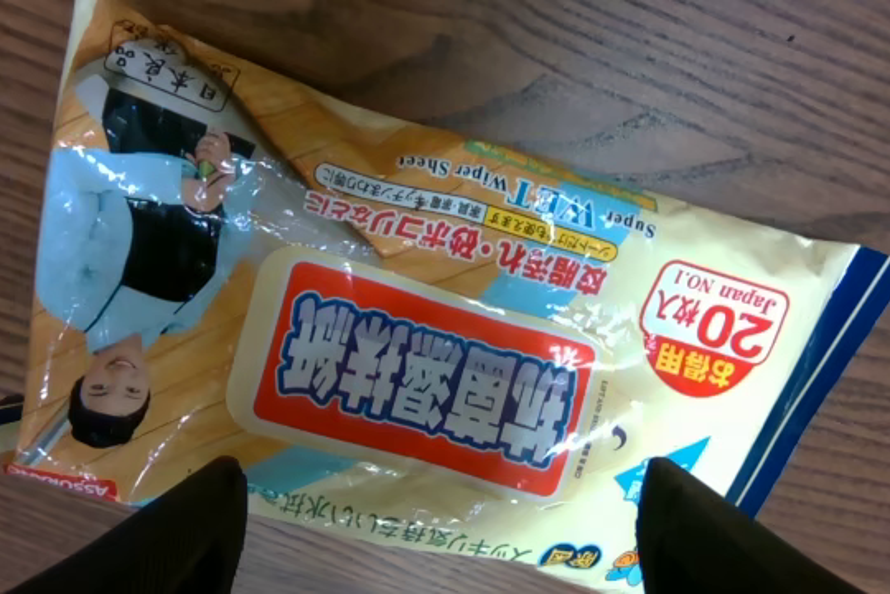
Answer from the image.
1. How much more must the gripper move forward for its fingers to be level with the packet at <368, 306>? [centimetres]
That'd be 5.2 centimetres.
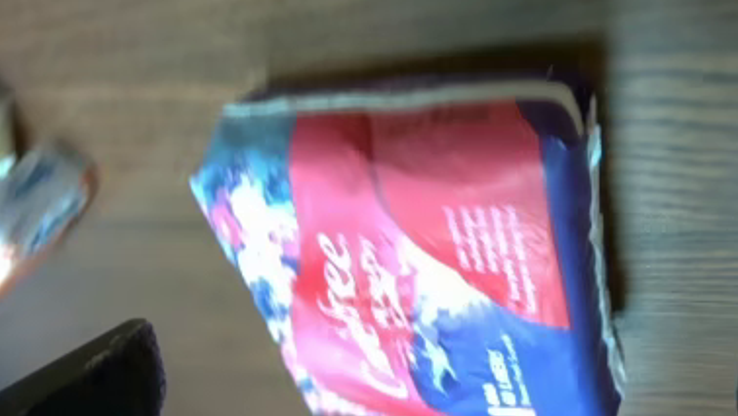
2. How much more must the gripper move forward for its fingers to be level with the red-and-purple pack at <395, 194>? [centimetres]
That'd be 7.5 centimetres.
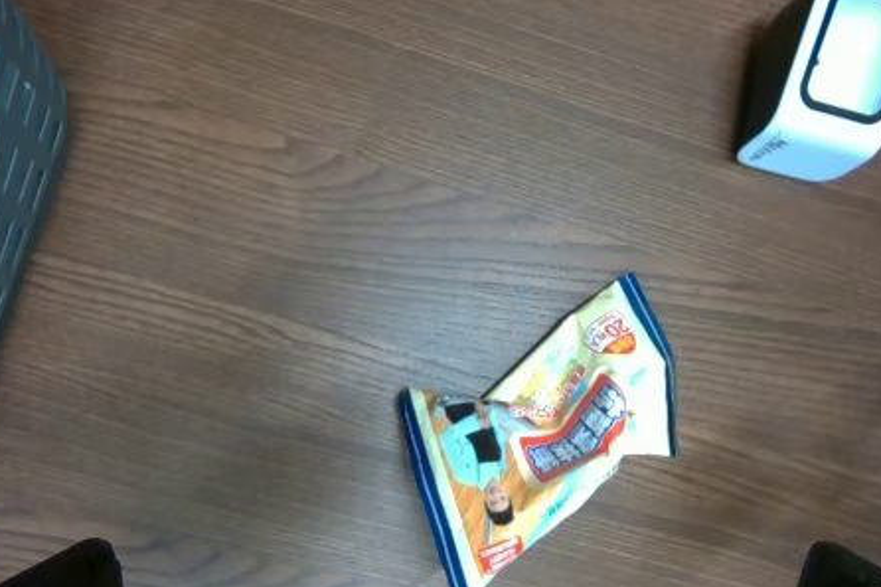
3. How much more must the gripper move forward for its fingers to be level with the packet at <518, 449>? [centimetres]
That'd be 27.5 centimetres.
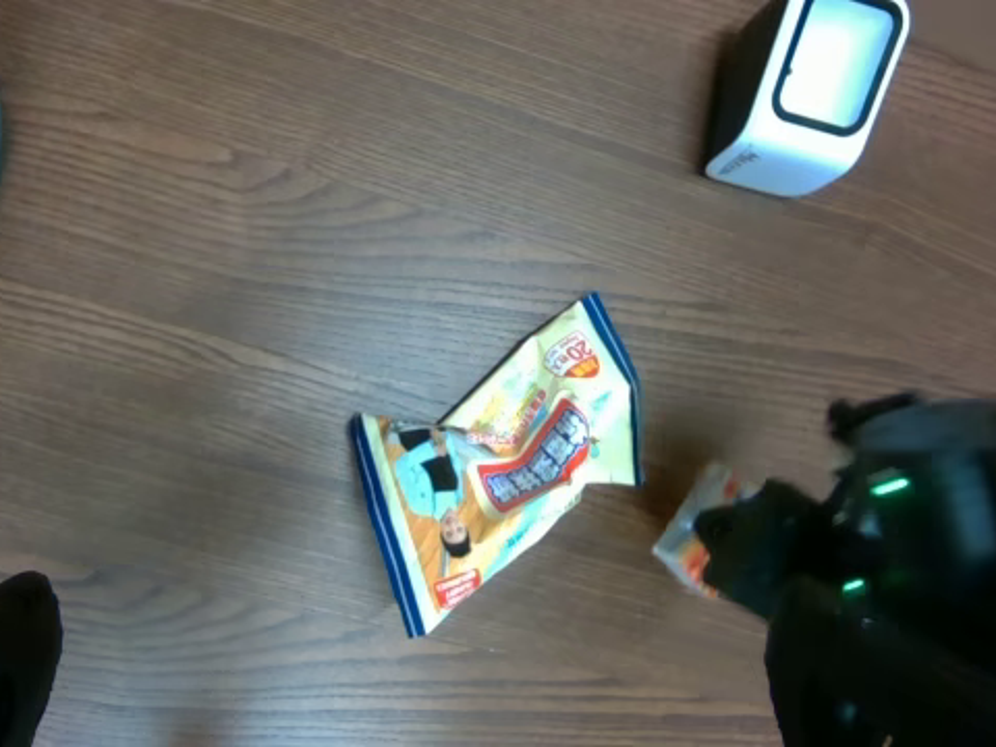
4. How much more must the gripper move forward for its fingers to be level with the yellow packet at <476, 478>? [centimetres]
That'd be 27.8 centimetres.
